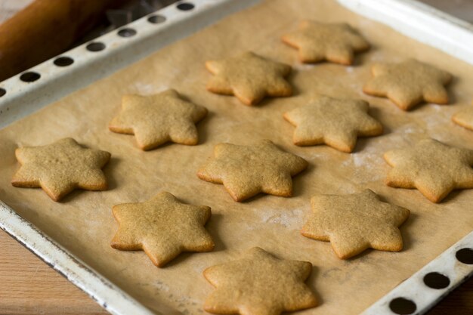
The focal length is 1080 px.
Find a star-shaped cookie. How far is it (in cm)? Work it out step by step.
Location: (252, 169)
Edge pixels: (200, 168), (303, 170)
Span in the image = sqrt((303 - 200)**2 + (170 - 168)**2) = 103 px
Physical span ~ 6.5 cm
Distance = focal length * physical span / span in the image = 1080 * 6.5 / 103 = 68.2 cm
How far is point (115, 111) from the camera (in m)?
0.736
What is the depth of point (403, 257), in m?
0.633
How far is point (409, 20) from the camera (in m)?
0.813
